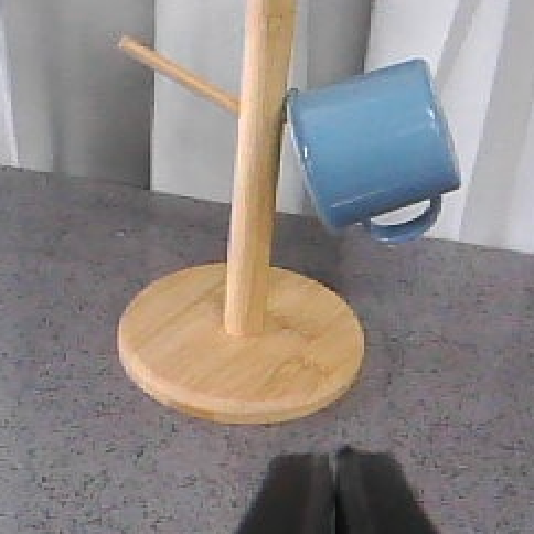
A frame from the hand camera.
What's the grasp width for the cup at x=371, y=140?
6.9 cm.
